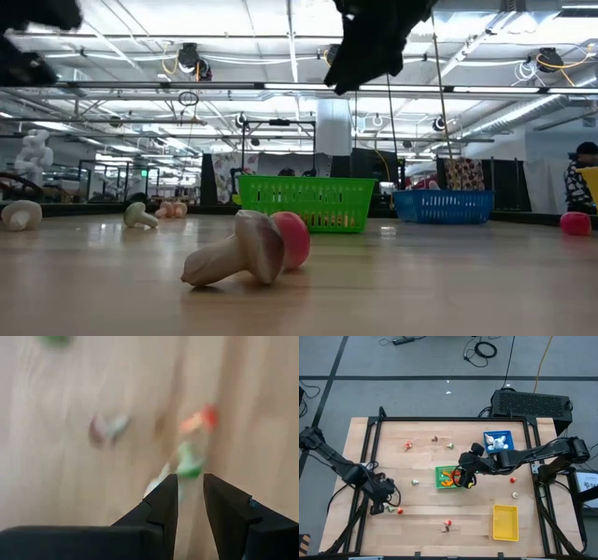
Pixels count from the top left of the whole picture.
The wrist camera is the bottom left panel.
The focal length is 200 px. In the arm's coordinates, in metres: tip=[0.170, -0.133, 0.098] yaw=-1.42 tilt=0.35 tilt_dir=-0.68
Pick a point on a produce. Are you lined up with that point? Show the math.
Produce: at (188, 458)
Spot straight below the gripper: (154, 457)
Error right in the picture ~ 0.032 m
Error up in the picture ~ 0.000 m
Picture right, in the arm's axes = (cos(yaw), sin(yaw)) = (cos(-1.42), sin(-1.42)) = (0.150, -0.989)
Picture up, in the arm's axes = (-sin(yaw), cos(yaw)) = (0.989, 0.150)
Move = error right * picture right + error up * picture up = 0.032 * (0.150, -0.989) + 0.000 * (0.989, 0.150) = (0.005, -0.032) m
New position = tip + move = (0.170, -0.133) + (0.005, -0.032) = (0.175, -0.165) m
Distance to move = sqrt(0.005**2 + (-0.032)**2) = 0.032 m
Lined up (within 0.02 m)? 0.032 >= 0.02, so no
